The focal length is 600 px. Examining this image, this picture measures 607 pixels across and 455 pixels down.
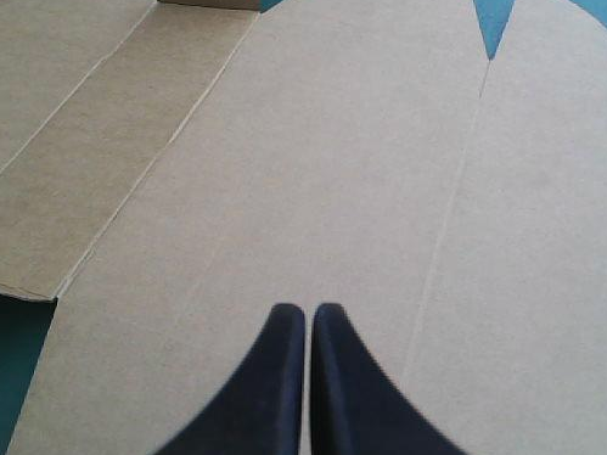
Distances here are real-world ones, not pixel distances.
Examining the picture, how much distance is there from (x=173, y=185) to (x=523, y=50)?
0.909 feet

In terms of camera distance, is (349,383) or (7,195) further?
(7,195)

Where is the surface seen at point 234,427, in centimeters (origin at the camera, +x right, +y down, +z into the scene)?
(-0.9, 2.5, 7.8)

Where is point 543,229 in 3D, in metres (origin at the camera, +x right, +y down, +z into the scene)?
(0.139, 0.001, 0.352)

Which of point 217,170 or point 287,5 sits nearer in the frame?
point 217,170

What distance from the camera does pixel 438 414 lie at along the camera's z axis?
0.292 m

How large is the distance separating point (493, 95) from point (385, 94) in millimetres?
75

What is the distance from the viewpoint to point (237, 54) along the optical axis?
453 mm

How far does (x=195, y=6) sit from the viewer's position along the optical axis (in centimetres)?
49.2

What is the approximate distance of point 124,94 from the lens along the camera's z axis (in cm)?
42.9

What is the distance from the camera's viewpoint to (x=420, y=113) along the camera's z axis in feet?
1.348

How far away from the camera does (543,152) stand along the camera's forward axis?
38.6 centimetres

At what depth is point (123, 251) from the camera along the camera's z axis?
1.144 feet

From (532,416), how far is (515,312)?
0.054m

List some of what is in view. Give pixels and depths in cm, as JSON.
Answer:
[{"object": "flat lid", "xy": [399, 144], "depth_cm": 39.5}]

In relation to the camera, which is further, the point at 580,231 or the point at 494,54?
the point at 494,54

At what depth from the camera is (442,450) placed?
7.4 cm

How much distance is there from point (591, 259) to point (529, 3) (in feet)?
0.801
